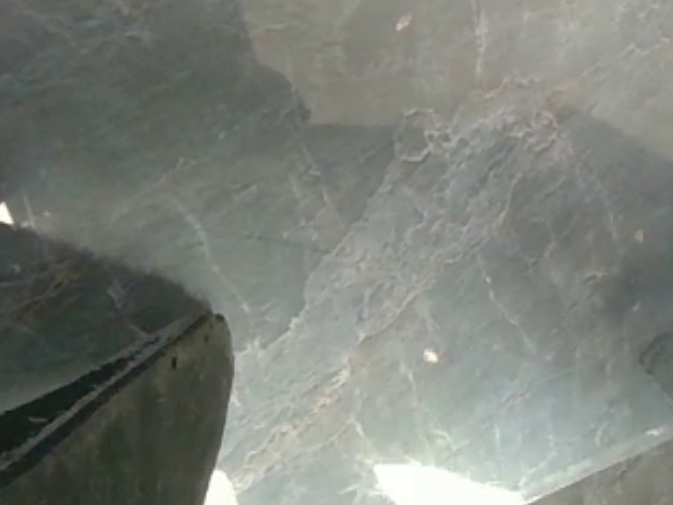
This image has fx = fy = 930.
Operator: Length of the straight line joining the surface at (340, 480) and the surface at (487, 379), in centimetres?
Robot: approximately 4.3 centimetres
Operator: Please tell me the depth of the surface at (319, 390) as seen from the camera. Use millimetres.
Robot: approximately 180 millimetres
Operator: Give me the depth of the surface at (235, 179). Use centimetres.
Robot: approximately 14.7 centimetres
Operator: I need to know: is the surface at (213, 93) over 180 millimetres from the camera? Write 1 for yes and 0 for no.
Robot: 0
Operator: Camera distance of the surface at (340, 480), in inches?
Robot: approximately 7.7 inches
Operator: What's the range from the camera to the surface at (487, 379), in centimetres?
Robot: approximately 21.5 centimetres
